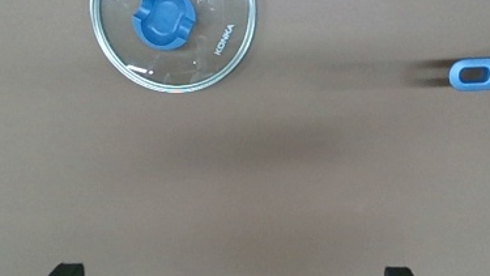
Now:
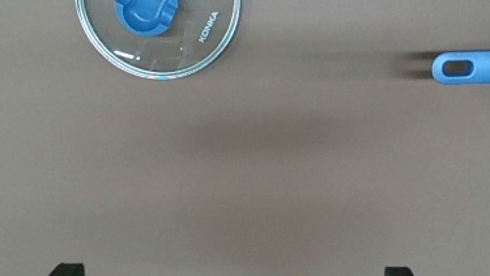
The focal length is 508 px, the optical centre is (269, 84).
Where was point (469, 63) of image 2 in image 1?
[486, 70]
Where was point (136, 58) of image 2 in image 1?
[149, 72]
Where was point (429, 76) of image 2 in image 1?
[445, 84]
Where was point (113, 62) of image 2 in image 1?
[128, 76]
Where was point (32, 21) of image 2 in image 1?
[47, 37]
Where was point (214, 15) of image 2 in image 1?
[230, 27]
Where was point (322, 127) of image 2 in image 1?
[337, 137]
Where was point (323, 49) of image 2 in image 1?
[337, 59]
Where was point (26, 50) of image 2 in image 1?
[42, 66]
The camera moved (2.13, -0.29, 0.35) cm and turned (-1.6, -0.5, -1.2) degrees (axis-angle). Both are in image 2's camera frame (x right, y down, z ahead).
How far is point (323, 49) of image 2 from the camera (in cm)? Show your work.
Match in image 1: (337, 59)
Lens distortion: small
Without the rotation = (337, 59) rotated by (1.6, 0.5, 1.2) degrees = (342, 46)
Parallax in x = 342 − 323 = 19 px
Pixels from centre = 342 − 269 = 73 px
Depth = (focal length × move right − pixels from centre × move ahead) / parallax = (508 × 2.13 − 73 × 0.35) / 19 = (1082.04 − 25.55) / 19 = 1056.49 / 19 = 55.6 cm
